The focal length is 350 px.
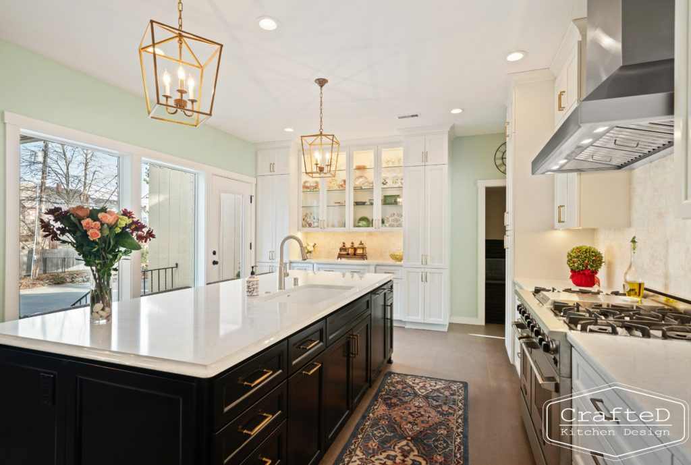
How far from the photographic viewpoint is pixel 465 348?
410 cm

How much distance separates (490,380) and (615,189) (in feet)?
6.16

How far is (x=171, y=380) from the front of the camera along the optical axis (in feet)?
3.72

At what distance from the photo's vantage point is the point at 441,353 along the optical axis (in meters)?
3.91

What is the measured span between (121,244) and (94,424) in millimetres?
748

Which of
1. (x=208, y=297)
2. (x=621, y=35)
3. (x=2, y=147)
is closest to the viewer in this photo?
(x=621, y=35)

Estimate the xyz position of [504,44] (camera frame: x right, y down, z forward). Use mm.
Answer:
(1242, -1471, 2736)

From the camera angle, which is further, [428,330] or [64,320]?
[428,330]

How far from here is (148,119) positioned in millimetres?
3881

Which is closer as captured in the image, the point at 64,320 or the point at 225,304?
the point at 64,320

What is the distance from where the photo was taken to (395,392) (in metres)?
2.92

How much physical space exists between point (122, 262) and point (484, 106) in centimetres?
436

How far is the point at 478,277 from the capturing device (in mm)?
5137

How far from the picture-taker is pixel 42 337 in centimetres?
138

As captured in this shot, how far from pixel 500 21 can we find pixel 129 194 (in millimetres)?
3729

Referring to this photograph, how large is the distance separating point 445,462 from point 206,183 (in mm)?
4145

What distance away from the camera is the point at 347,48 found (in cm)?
283

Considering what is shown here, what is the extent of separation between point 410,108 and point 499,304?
324 cm

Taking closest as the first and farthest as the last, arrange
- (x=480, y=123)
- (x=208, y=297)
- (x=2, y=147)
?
1. (x=208, y=297)
2. (x=2, y=147)
3. (x=480, y=123)

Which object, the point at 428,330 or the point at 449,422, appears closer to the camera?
the point at 449,422

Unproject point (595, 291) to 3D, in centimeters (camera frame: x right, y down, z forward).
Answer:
(180, 42, 252)

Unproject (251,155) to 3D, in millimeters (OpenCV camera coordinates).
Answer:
(-1539, -1258, 5727)

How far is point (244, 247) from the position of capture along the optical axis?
554cm
